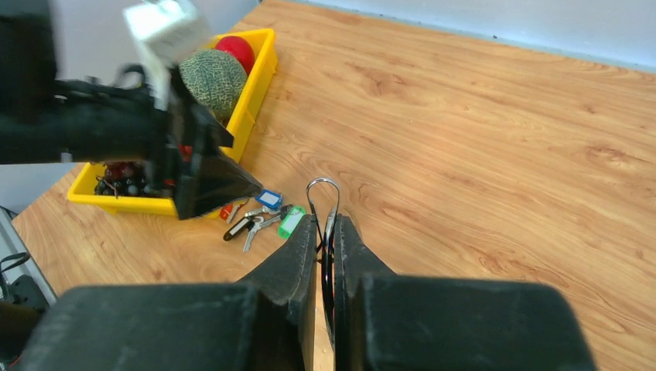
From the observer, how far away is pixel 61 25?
565 millimetres

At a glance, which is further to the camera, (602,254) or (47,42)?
(602,254)

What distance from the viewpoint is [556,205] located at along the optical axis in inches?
14.54

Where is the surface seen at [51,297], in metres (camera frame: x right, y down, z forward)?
(-0.393, 0.164, 0.473)

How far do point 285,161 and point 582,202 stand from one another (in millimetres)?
375

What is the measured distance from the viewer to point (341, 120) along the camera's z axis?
521mm

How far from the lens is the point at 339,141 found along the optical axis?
0.50 meters

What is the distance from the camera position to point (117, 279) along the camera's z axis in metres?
0.46

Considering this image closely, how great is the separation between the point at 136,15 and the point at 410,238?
0.34 m

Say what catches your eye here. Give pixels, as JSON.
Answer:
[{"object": "keyring", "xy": [322, 189]}]

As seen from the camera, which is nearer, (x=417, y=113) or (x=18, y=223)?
(x=417, y=113)

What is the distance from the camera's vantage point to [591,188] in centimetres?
37.1

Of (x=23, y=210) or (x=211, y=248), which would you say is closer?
(x=211, y=248)

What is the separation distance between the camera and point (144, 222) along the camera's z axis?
0.51m

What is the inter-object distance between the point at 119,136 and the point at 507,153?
42.2cm

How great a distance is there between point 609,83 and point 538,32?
0.13 metres

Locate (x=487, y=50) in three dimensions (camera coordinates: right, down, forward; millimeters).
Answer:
(259, -212, 524)

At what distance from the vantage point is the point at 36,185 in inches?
25.26
